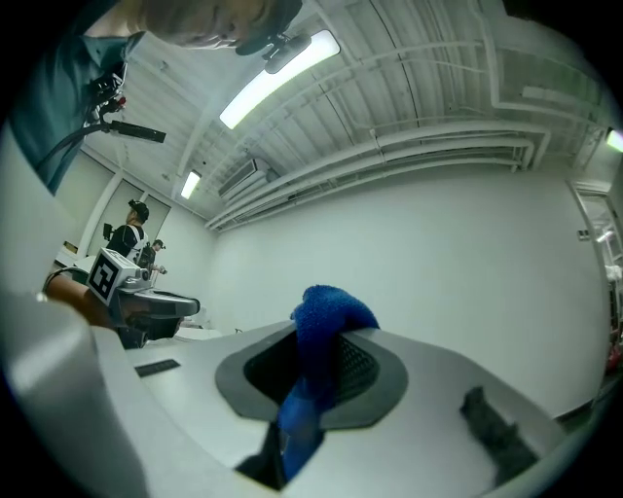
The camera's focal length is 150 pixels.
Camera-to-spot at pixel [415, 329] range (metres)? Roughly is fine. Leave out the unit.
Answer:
0.8
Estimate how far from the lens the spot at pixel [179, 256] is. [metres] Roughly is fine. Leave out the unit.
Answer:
3.0
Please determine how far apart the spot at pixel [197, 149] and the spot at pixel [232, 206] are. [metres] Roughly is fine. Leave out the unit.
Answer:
1.2
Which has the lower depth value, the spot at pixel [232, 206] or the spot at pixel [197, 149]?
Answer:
spot at pixel [197, 149]
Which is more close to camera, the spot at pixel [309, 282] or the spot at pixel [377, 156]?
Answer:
spot at pixel [377, 156]
